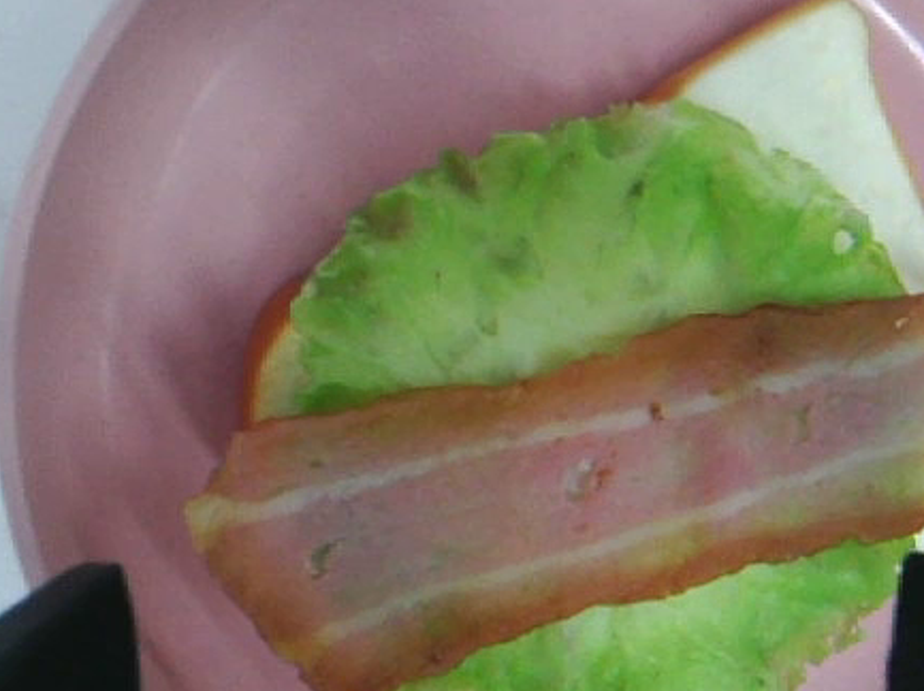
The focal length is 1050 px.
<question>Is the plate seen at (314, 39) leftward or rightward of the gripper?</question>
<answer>Left</answer>
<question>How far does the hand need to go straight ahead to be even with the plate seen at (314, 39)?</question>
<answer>~9.0 centimetres</answer>
